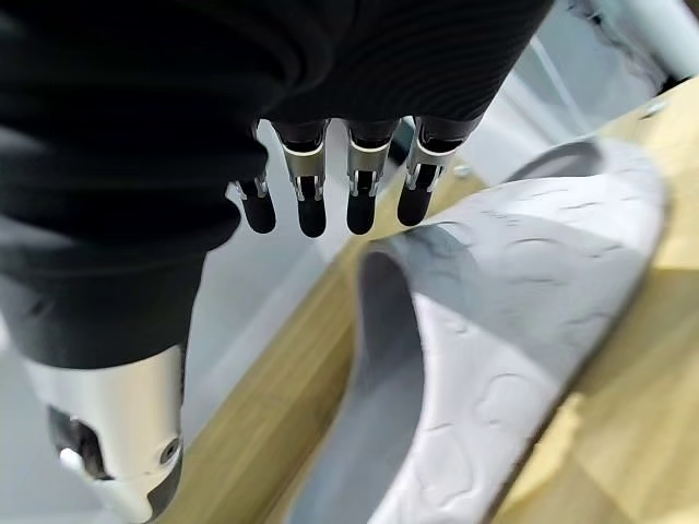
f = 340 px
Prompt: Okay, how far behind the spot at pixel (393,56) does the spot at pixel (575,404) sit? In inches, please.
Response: In this image, the spot at pixel (575,404) is behind the spot at pixel (393,56) by roughly 2.4 in.

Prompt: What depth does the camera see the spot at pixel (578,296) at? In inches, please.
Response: In this image, the depth of the spot at pixel (578,296) is roughly 5.0 in.

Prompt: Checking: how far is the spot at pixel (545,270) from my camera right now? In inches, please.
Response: The spot at pixel (545,270) sits 5.1 in from the camera.

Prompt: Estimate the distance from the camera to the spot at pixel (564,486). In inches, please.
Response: Measured from the camera, the spot at pixel (564,486) is 4.3 in away.

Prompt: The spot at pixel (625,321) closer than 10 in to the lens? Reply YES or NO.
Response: YES.

